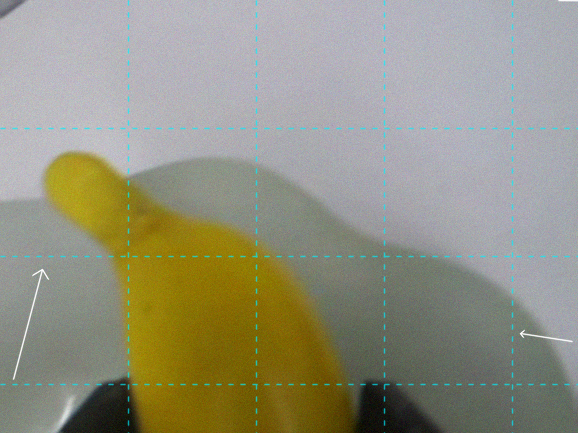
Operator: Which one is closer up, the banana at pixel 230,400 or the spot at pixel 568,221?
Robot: The banana at pixel 230,400
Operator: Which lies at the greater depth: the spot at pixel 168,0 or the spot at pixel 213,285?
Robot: The spot at pixel 168,0
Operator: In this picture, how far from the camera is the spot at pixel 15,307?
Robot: 18.0 cm
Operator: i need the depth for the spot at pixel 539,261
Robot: 21.5 cm
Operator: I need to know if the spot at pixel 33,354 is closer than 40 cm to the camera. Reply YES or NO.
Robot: YES
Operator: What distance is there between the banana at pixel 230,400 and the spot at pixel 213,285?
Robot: 2.0 cm
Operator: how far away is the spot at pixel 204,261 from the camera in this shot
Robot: 11.9 cm
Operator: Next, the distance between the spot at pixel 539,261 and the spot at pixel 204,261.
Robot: 12.9 cm
